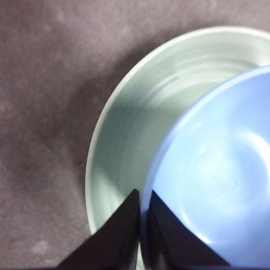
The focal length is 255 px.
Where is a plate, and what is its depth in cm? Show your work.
Position in the image: (128, 119)
Opposite edges: (85, 170), (266, 33)
Size in pixels = sqrt((266 - 85)**2 + (170 - 33)**2) = 227 px
True size ~ 14.8 cm
Distance from the camera = focal length * true size / size in pixels = 255 * 14.8 / 227 = 16.6 cm
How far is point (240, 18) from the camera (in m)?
0.200
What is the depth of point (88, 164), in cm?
14.5
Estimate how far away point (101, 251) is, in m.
0.073
